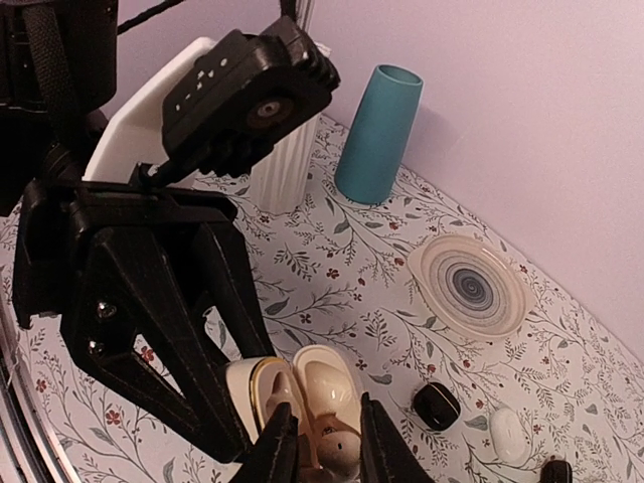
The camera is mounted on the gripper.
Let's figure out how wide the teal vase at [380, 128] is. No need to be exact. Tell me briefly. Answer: The span of the teal vase at [380, 128] from edge to edge is 0.08 m.
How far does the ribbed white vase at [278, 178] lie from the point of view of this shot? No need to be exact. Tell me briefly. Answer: The camera is separated from the ribbed white vase at [278, 178] by 0.45 m.
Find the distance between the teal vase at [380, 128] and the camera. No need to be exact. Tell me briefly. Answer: From the viewpoint of this photo, the teal vase at [380, 128] is 0.46 m away.
